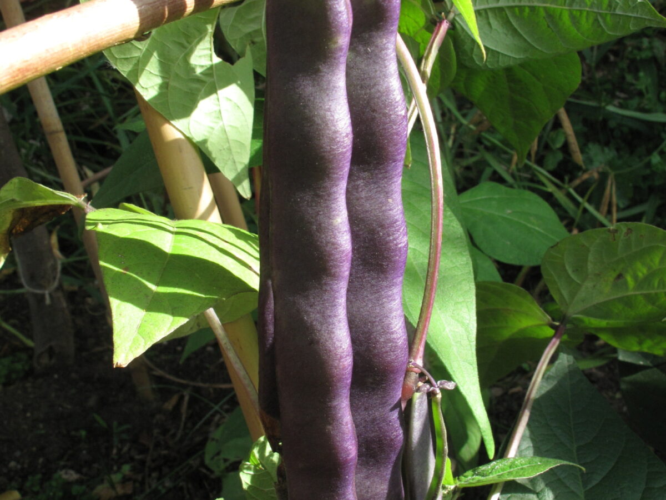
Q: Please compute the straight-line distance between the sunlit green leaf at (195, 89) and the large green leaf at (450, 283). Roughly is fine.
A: about 92 millimeters
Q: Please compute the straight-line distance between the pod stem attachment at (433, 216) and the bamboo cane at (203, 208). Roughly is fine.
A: about 76 millimeters
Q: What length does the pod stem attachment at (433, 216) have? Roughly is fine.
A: about 93 millimeters
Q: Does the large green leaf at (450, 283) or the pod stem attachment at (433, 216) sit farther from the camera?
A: the large green leaf
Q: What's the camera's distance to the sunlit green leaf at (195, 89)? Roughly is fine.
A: about 288 millimeters
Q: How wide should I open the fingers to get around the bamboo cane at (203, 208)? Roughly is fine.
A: about 12 millimeters
